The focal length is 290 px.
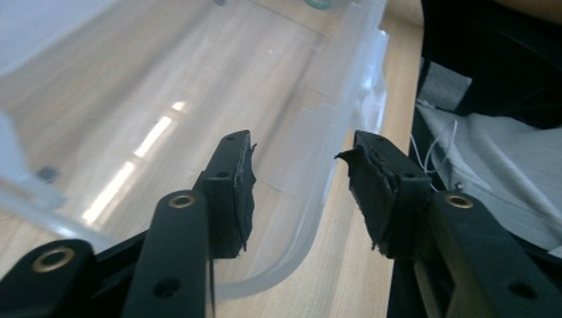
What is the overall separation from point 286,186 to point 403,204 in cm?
15.4

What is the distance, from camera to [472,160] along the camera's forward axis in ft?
1.017

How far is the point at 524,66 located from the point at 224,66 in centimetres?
39.4

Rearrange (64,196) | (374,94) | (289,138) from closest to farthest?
(64,196)
(374,94)
(289,138)

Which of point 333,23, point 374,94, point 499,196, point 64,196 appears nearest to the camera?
point 64,196

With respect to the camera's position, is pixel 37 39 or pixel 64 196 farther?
pixel 37 39

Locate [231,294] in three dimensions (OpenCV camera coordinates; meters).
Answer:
(-0.032, 0.086, 0.182)

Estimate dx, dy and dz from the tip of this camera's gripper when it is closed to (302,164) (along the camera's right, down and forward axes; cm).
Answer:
(0.9, -0.3, 13.1)

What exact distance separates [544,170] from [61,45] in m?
0.474

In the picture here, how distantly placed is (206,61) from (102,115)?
0.104 metres

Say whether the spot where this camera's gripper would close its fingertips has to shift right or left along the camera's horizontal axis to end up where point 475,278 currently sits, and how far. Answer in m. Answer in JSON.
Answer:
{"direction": "right", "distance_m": 0.026}

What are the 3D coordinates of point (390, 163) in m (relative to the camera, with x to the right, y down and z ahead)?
(0.032, 0.001, 0.085)

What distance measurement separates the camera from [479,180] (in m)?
0.293

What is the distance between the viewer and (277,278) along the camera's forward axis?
0.194 metres

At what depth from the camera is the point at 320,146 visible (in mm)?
259

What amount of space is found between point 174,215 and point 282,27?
0.310 metres

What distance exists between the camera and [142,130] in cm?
22.1

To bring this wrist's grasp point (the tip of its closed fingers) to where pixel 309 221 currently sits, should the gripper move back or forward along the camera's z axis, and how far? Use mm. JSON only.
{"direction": "forward", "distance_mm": 107}

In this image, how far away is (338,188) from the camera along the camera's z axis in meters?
0.242

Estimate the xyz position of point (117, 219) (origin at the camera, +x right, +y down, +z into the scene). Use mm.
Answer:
(-106, 39, 186)

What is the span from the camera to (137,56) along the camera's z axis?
0.838 feet

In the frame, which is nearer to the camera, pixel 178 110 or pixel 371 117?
pixel 371 117

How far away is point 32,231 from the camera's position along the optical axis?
0.562 feet

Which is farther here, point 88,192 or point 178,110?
point 178,110

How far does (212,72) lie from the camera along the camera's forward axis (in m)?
0.269

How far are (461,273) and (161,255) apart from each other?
0.060 m

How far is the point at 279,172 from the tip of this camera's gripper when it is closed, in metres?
0.121
